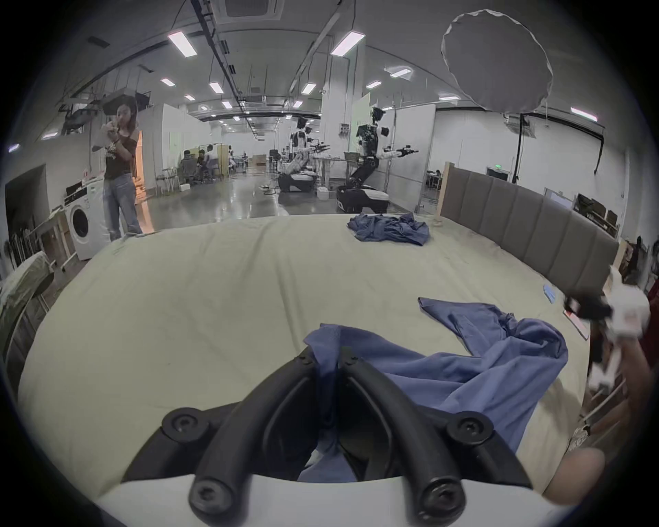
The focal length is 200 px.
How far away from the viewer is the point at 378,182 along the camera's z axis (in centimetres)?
367.5

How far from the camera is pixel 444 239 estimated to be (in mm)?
760

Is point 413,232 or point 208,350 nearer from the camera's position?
point 208,350

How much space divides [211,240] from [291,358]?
0.533 metres

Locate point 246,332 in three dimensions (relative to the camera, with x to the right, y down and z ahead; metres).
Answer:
(-0.137, 0.113, 0.292)

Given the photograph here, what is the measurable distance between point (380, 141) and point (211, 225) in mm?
2305

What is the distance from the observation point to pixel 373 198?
2.480 meters

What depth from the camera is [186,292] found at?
35.5cm

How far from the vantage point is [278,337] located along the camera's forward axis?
292 millimetres

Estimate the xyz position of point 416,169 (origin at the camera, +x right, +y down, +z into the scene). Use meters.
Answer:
(1.326, -1.448, 2.547)

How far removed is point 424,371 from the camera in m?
0.187

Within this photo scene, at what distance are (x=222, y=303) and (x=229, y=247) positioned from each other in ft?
0.856

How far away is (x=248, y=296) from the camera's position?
1.214 ft

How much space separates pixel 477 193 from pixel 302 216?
0.994 meters

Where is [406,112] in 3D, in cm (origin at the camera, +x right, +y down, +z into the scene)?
(127.4, -250.4, 240.4)

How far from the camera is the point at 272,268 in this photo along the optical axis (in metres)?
0.471

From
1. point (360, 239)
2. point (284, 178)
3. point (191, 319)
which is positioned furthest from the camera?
point (284, 178)

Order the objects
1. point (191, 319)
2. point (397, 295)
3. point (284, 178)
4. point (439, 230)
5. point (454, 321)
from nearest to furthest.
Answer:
point (191, 319) < point (454, 321) < point (397, 295) < point (439, 230) < point (284, 178)

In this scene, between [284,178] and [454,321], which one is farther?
[284,178]

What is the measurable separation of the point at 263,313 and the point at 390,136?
3825mm

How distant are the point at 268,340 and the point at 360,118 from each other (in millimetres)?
4397

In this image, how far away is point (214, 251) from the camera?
0.525 meters

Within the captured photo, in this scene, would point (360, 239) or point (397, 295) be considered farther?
point (360, 239)
